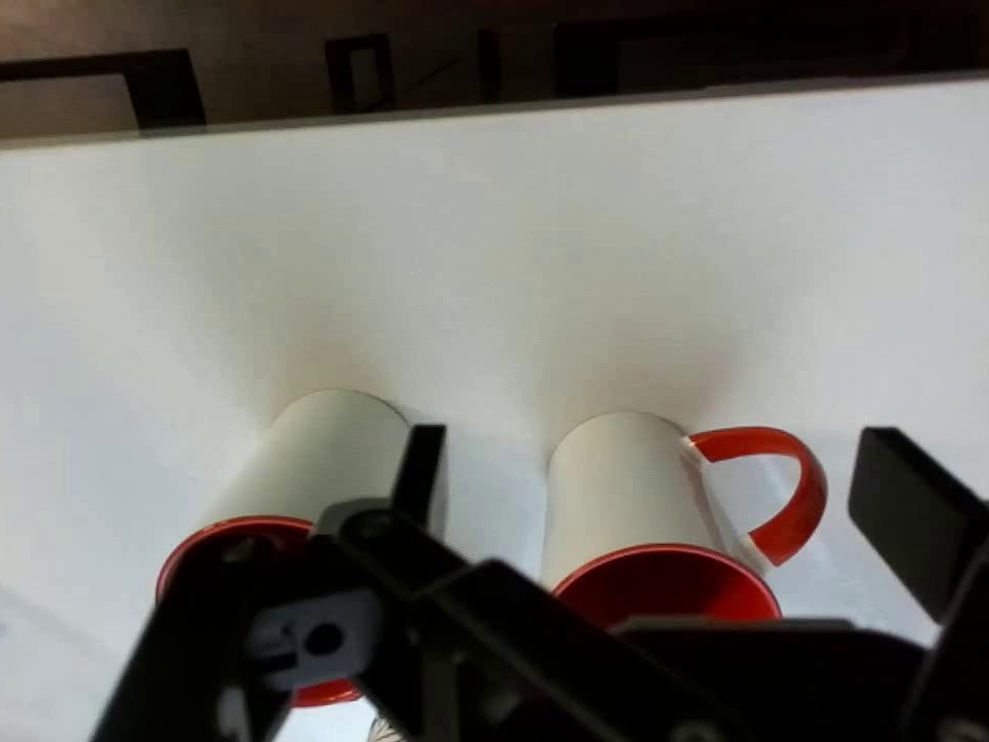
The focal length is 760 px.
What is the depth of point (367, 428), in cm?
33.5
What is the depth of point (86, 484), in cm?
38.6
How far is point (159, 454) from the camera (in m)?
0.378
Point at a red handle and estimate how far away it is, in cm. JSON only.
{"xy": [782, 534], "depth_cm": 27.7}
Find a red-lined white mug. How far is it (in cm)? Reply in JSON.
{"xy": [621, 503], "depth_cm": 29.5}
